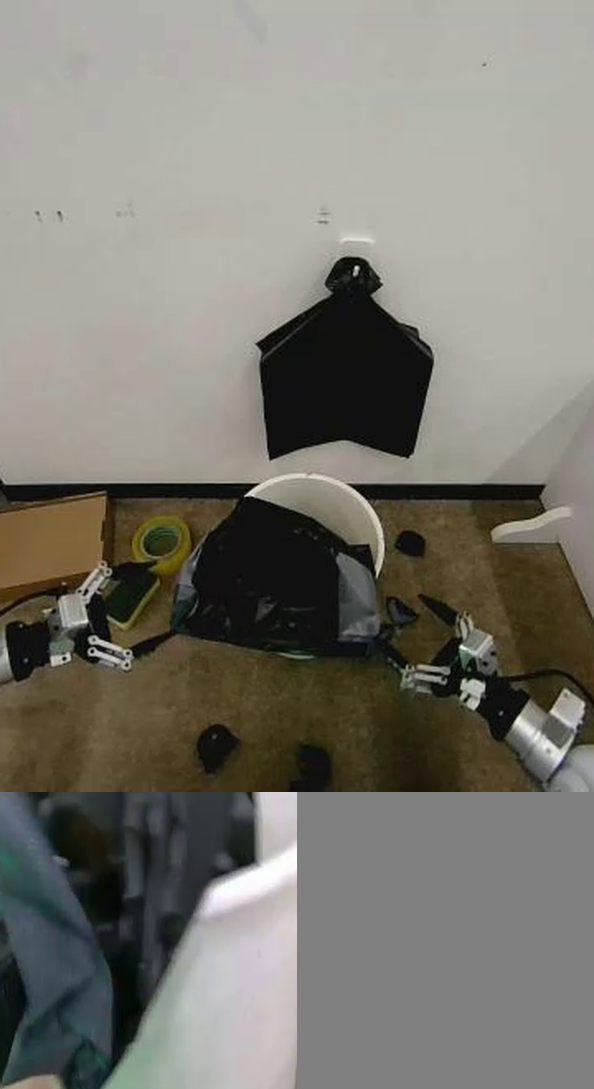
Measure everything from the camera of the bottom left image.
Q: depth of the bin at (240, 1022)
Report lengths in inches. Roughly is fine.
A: 9 inches
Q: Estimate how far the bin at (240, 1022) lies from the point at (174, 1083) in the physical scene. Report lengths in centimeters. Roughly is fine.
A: 5 centimeters
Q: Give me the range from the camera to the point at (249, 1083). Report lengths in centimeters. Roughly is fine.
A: 25 centimeters
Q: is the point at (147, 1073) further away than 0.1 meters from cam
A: Yes
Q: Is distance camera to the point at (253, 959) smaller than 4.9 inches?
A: No
